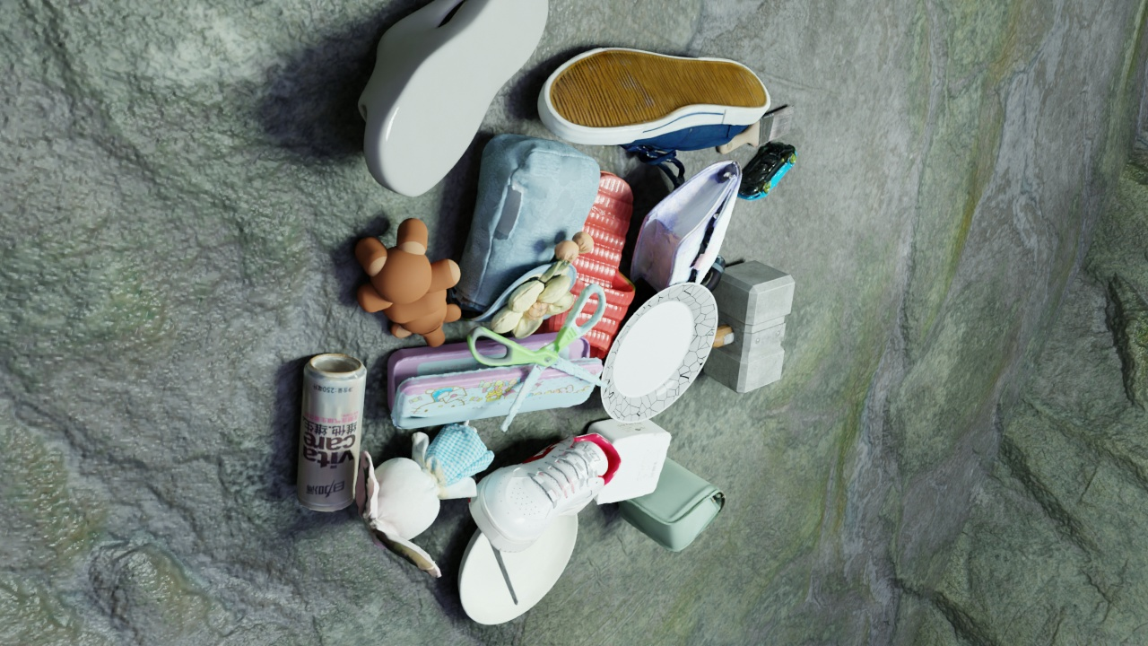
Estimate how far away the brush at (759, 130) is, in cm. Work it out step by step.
Edges: (720, 153), (792, 105)
Physical span across the view ≈ 11.2 cm
Span in pixels = √((792 - 720)² + (153 - 105)²) = 87 px
Focal length ≈ 820 px
Distance = focal length · physical span / span in pixels = 820 · 11.2 / 87 = 105.6 cm
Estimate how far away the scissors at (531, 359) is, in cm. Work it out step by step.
Edges: (472, 357), (606, 303)
Physical span across the view ≈ 13.8 cm
Span in pixels = √((606 - 472)² + (357 - 303)²) = 144 px
Distance = focal length · physical span / span in pixels = 820 · 13.8 / 144 = 78.6 cm
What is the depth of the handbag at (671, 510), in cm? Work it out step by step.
Edges: (698, 476), (645, 534)
Physical span across the view ≈ 10.7 cm
Span in pixels = √((698 - 645)² + (534 - 476)²) = 79 px
Distance = focal length · physical span / span in pixels = 820 · 10.7 / 79 = 111.1 cm
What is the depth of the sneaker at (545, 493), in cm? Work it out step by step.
Edges: (480, 530), (609, 442)
Physical span across the view ≈ 17.2 cm
Span in pixels = √((609 - 480)² + (530 - 442)²) = 156 px
Distance = focal length · physical span / span in pixels = 820 · 17.2 / 156 = 90.4 cm
